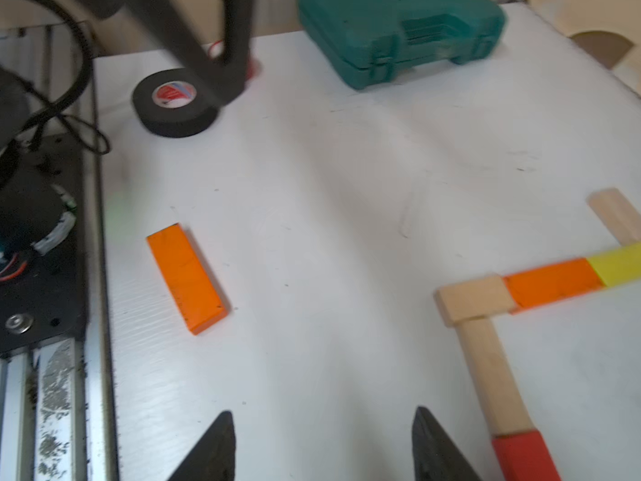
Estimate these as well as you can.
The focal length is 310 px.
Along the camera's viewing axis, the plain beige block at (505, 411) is 215 millimeters out.
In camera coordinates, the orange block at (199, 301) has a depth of 240 millimeters.
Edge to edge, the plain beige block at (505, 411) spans 29 millimeters.
